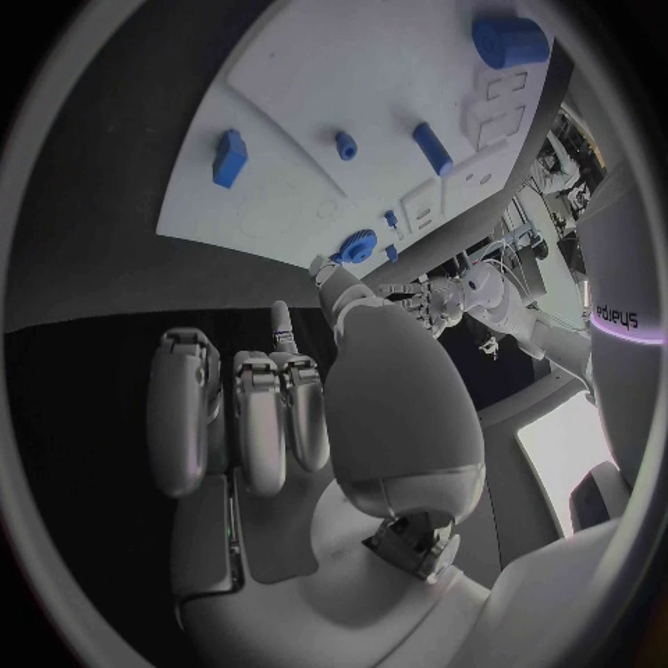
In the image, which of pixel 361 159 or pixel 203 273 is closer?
pixel 361 159

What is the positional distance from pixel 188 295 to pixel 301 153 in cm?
19.5

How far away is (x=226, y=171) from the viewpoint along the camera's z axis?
3.14 inches

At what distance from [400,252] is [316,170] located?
310 millimetres

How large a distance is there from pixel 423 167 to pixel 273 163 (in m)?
0.164

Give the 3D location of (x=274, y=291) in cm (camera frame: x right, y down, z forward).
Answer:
(-9.3, -5.7, 31.0)

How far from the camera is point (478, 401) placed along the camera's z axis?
2040 millimetres

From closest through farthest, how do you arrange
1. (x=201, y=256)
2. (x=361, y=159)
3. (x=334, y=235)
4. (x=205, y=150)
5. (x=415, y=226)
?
(x=205, y=150) → (x=361, y=159) → (x=201, y=256) → (x=334, y=235) → (x=415, y=226)

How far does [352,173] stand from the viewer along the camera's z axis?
137mm

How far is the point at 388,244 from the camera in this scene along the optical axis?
0.319 m

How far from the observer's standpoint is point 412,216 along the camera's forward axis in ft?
0.792

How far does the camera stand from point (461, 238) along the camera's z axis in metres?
0.457

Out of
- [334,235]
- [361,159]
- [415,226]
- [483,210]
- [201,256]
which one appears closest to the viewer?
[361,159]

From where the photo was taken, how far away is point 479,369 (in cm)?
210.2

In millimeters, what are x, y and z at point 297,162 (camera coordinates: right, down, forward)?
(-25, -106, 120)

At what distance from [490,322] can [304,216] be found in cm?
45.7

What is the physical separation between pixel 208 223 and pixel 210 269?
0.067 metres

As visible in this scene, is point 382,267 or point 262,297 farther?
point 382,267

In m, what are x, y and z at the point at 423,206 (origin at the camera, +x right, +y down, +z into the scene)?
(0.136, -0.146, 0.226)

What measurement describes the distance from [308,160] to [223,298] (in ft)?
0.661

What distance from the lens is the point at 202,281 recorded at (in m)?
0.195

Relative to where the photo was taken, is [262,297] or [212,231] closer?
[212,231]

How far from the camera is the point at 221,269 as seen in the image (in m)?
0.197
